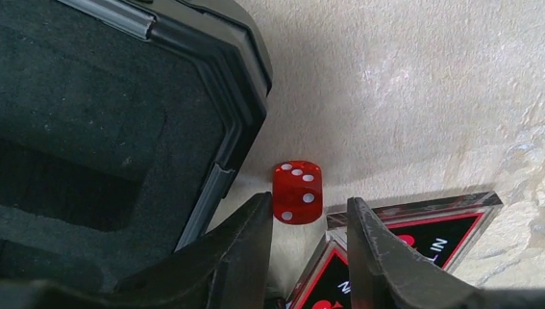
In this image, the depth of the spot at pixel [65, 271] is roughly 142 millimetres.
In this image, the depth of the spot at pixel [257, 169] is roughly 161 millimetres.
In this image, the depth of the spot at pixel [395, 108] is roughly 145 millimetres.
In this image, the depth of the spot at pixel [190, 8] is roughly 93 millimetres.
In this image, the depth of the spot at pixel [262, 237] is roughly 142 millimetres.
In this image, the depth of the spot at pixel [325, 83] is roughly 141 millimetres.
